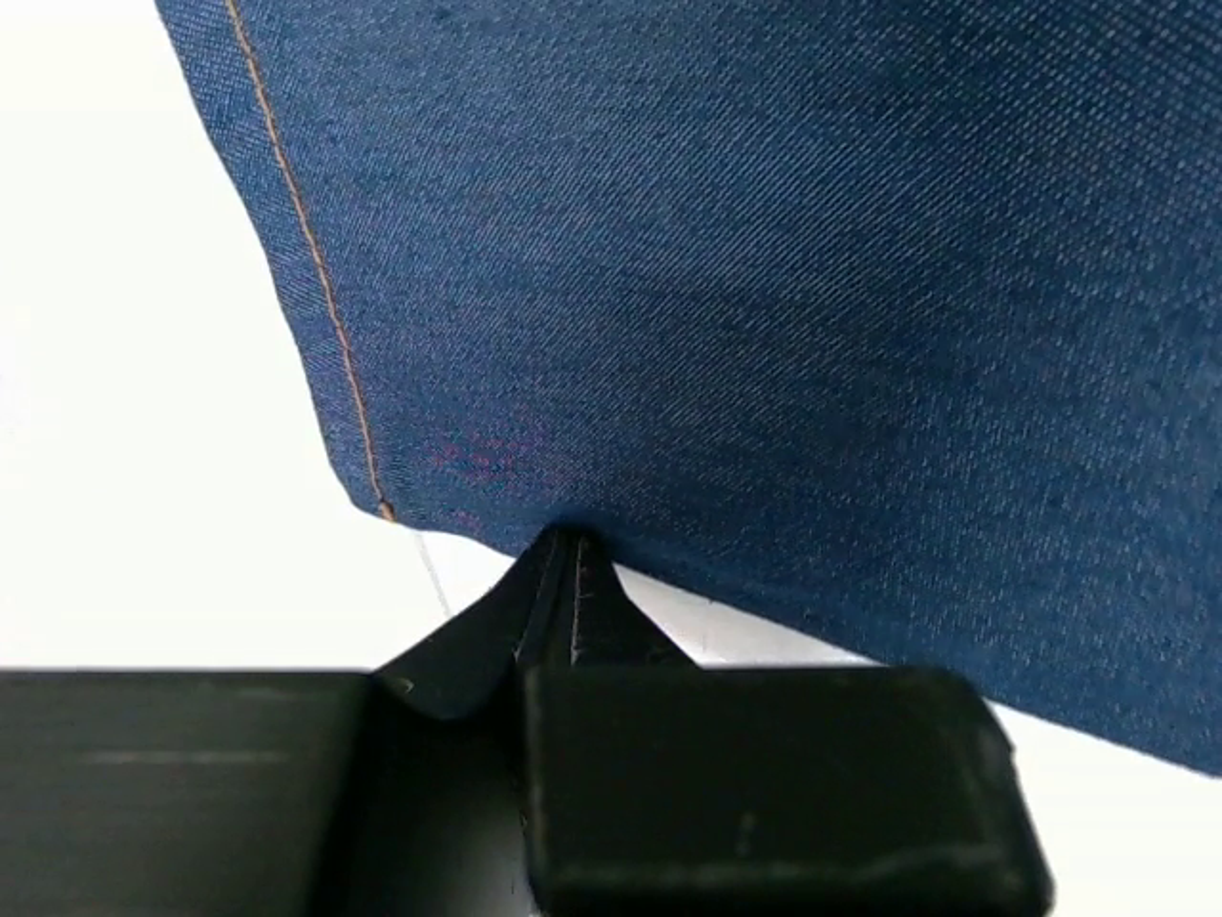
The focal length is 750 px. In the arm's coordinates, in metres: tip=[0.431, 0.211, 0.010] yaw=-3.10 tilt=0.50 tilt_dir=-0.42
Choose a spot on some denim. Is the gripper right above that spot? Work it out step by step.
Denim: pixel (821, 300)
Spot straight below the gripper: (569, 550)
Offset right in the image ≈ 0.040 m
Offset up in the image ≈ 0.062 m
Image right, in the arm's axes = (cos(yaw), sin(yaw)) = (cos(-3.10), sin(-3.10)) = (-0.999, -0.042)
Image up, in the arm's axes = (-sin(yaw), cos(yaw)) = (0.042, -0.999)
Move = offset right · image right + offset up · image up = 0.040 · (-0.999, -0.042) + 0.062 · (0.042, -0.999) = (-0.037, -0.064) m
Target = tip + move = (0.431, 0.211) + (-0.037, -0.064) = (0.394, 0.147) m
Distance to move = √((-0.037)² + (-0.064)²) = 0.074 m
Lined up (within 0.02 m)? 0.074 ≥ 0.02, so no
